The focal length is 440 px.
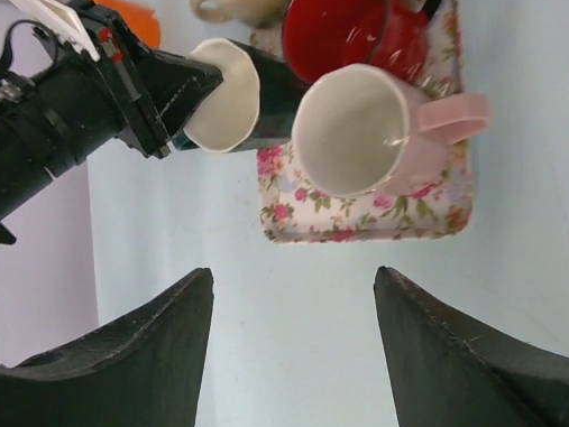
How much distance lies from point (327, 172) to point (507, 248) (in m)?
0.148

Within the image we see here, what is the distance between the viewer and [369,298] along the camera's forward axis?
394 mm

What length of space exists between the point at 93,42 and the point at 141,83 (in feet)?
0.129

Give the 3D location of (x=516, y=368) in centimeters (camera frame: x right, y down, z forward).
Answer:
(3.5, 2.3, 6.4)

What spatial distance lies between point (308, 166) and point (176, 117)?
114mm

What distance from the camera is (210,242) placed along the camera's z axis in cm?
53.3

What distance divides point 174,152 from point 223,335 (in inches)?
9.46

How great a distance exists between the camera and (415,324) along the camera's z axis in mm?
101

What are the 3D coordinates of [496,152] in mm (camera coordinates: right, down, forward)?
(158, -45, 323)

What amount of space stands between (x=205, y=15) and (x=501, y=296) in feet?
1.218

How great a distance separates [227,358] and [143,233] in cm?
22.2

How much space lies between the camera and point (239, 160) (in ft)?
1.633

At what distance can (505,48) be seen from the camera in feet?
1.042

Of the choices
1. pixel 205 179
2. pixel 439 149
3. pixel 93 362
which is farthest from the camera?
pixel 205 179

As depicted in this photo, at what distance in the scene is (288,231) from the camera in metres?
0.450

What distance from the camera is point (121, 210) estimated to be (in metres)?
0.660

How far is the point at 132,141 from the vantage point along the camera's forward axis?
0.312 metres

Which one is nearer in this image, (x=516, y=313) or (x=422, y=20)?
(x=516, y=313)

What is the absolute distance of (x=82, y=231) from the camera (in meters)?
0.774

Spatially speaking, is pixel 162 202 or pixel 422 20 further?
pixel 162 202

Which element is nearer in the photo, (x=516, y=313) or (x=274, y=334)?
(x=516, y=313)

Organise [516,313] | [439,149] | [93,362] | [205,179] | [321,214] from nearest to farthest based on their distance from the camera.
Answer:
1. [93,362]
2. [439,149]
3. [516,313]
4. [321,214]
5. [205,179]

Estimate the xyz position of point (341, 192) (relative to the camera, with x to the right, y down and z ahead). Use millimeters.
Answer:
(36, -13, 278)
